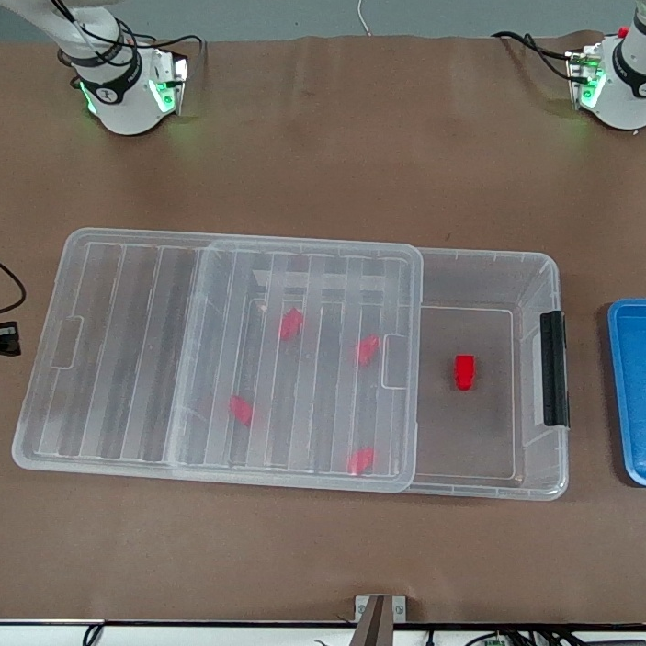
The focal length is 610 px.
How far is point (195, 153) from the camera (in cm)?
128.5
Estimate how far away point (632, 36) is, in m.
1.12
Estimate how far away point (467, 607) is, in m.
0.96
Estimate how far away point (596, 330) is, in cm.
112.4
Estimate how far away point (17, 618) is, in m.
0.97
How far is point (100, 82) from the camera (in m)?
1.16
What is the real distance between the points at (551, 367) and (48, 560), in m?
0.88
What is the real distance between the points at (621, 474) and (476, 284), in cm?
42.2
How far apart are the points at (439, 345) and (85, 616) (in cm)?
73.9
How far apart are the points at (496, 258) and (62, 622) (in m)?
0.98
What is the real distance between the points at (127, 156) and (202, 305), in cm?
52.7
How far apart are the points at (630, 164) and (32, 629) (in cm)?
138.4
